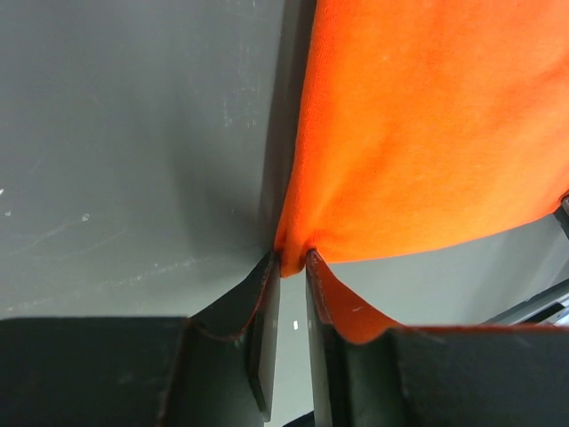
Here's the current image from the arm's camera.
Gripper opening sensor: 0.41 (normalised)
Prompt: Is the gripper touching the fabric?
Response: Yes, it is.

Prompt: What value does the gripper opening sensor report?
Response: 0.41 (normalised)

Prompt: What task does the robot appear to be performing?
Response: Grasping a cloth, possibly to fold or move it.

Prompt: Of the two, point (289, 236) and point (256, 138), which one is farther back? Use a full sentence.
Response: Of point (289, 236) and point (256, 138), the more remote from the camera is point (289, 236).

Prompt: So how far away from us is the orange cloth at pixel (427, 133) in this picture? Give it in centimeters. Use a full sentence.
Response: The photo places the orange cloth at pixel (427, 133) at a depth of 14.6 cm.

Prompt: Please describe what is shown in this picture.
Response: A dark two-fingered gripper pinches the corner of a bright orange cloth above a plain grey surface with some pale marks.

Prompt: distance camera point (511, 297)
Give it in centimeters. Use a full sentence.
Response: The distance between the lens and point (511, 297) is 34.4 cm.

